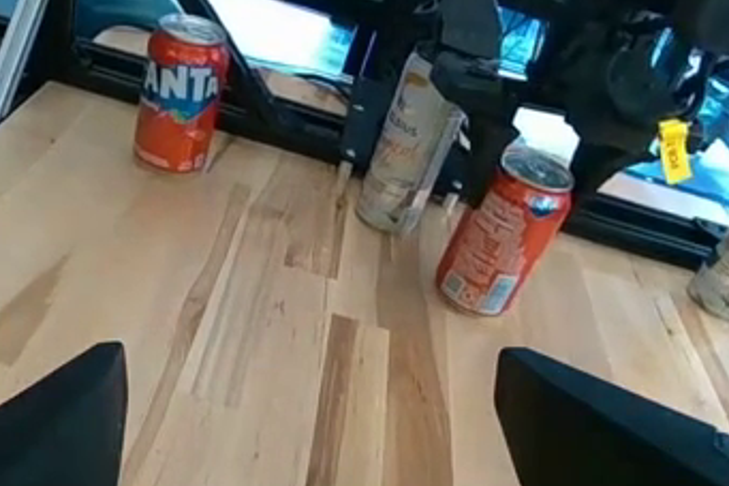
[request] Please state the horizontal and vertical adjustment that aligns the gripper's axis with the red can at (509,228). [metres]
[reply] Move the gripper 0.166 m to the right and 0.104 m down.
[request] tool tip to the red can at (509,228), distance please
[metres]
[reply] Distance is 0.427 m.
